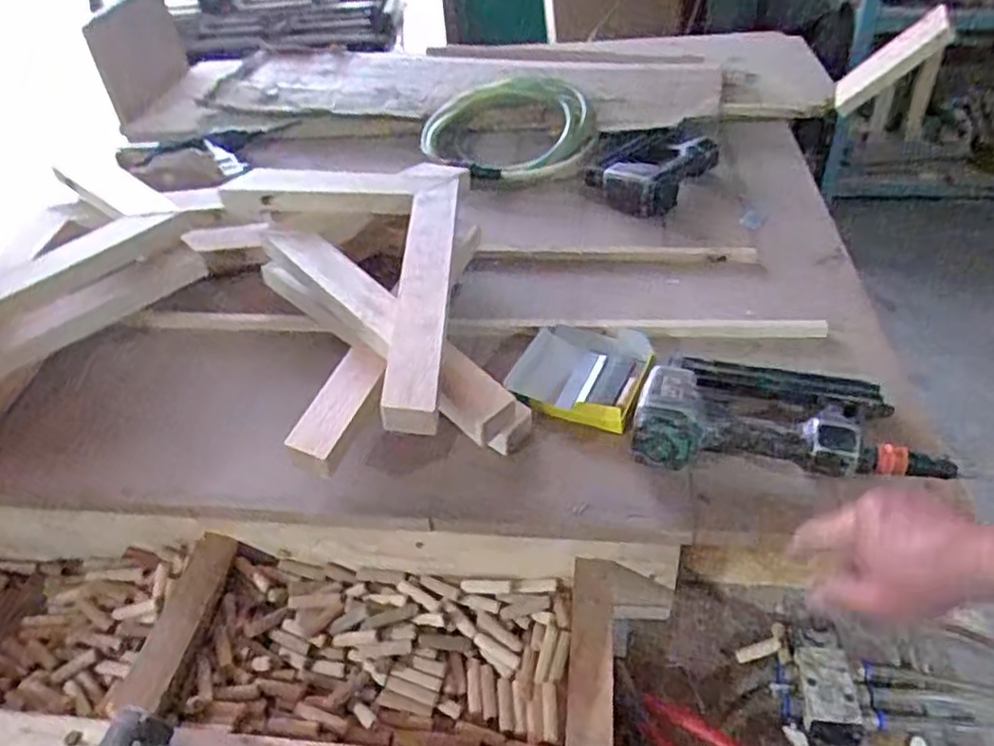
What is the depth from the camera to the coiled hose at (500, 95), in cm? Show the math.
Edges: (420, 134), (598, 134)
True size across the line of sight ≈ 30.9 cm
Apparent size = 598 − 420 = 178 px
Focal length ≈ 720 px
Depth = focal length × true size / apparent size = 720 × 30.9 / 178 = 125.0 cm
